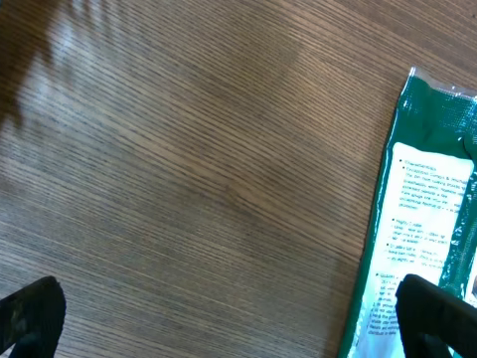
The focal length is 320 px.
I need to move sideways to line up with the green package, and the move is 146 millimeters to the right.
